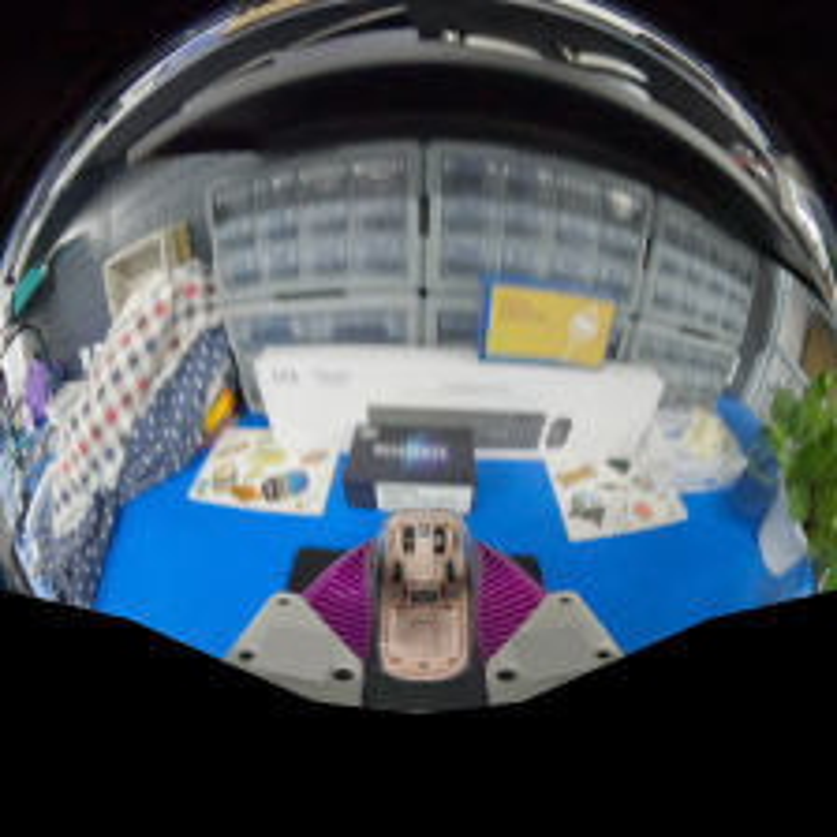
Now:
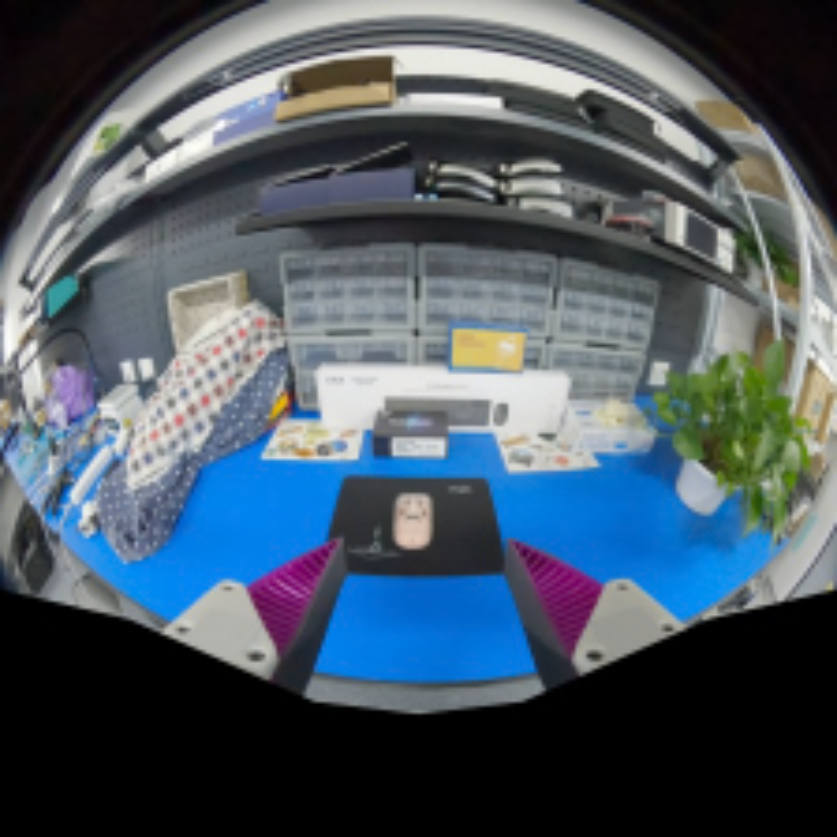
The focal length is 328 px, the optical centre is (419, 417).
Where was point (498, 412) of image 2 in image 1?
[556, 431]
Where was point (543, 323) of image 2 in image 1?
[630, 290]
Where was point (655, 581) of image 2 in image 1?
hidden
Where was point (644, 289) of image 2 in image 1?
[744, 263]
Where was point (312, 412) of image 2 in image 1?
[265, 420]
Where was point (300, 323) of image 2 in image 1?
[237, 284]
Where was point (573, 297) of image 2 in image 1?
[671, 255]
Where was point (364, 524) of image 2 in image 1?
hidden
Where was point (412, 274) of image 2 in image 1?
[416, 192]
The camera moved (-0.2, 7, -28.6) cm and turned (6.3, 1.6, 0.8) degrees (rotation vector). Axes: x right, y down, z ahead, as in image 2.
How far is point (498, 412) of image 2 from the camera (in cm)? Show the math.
In image 1: (556, 431)
Lens distortion: too large to triangulate
Depth ≈ 69.4 cm
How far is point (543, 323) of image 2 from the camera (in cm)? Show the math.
In image 1: (630, 290)
Lens distortion: too large to triangulate
Depth ≈ 65.2 cm
